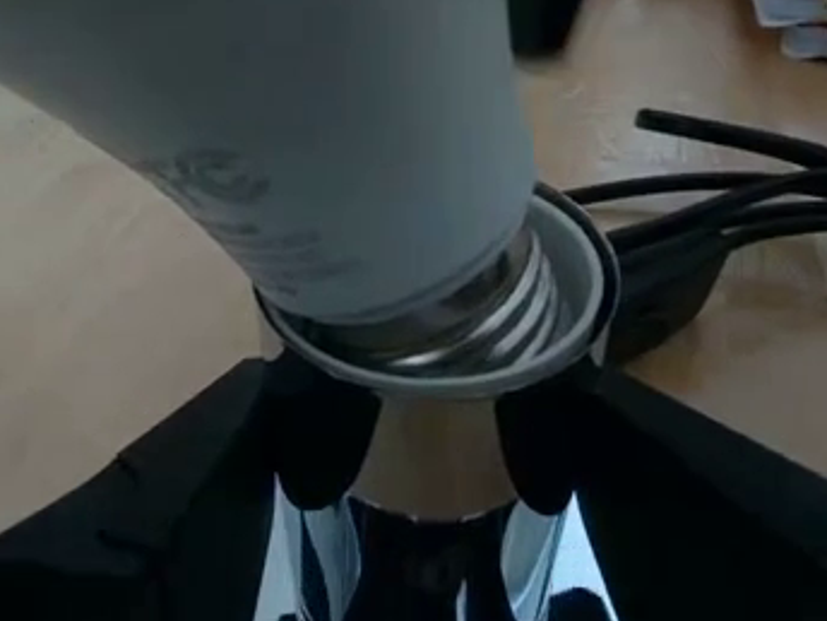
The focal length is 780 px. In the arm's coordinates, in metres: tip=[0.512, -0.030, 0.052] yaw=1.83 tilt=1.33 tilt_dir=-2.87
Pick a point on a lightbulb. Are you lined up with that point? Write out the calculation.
Lightbulb: at (222, 58)
Going straight down, the gripper lands at: (416, 603)
Gap right in the picture ≈ -0.016 m
Gap up in the picture ≈ -0.029 m, after correcting for the viewing angle (in raw pixels, the point is above the landing spot)
Picture right, in the arm's axes = (cos(yaw), sin(yaw)) = (cos(1.83), sin(1.83)) = (-0.256, 0.967)
Picture up, in the arm's axes = (-sin(yaw), cos(yaw)) = (-0.967, -0.256)
Move = gap right × picture right + gap up × picture up = -0.016 × (-0.256, 0.967) + (-0.029) × (-0.967, -0.256) = (0.032, -0.008) m
Goal = tip + move = (0.512, -0.030) + (0.032, -0.008) = (0.544, -0.038) m
Distance to move = √(0.032² + (-0.008)²) = 0.033 m
Lined up (within 0.02 m)? 0.033 ≥ 0.02, so no
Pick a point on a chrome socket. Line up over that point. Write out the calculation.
Chrome socket: at (412, 554)
Going straight down, the gripper lands at: (416, 603)
Gap right in the picture ≈ -0.002 m
Gap up in the picture ≈ -0.021 m, after correcting for the viewing angle (in raw pixels, the point is above the landing spot)
Picture right, in the arm's axes = (cos(yaw), sin(yaw)) = (cos(1.83), sin(1.83)) = (-0.256, 0.967)
Picture up, in the arm's axes = (-sin(yaw), cos(yaw)) = (-0.967, -0.256)
Move = gap right × picture right + gap up × picture up = -0.002 × (-0.256, 0.967) + (-0.021) × (-0.967, -0.256) = (0.021, 0.003) m
Goal = tip + move = (0.512, -0.030) + (0.021, 0.003) = (0.533, -0.027) m
Distance to move = √(0.021² + 0.003²) = 0.021 m
Lined up to begin with (within 0.02 m)? 0.021 ≥ 0.02, so no
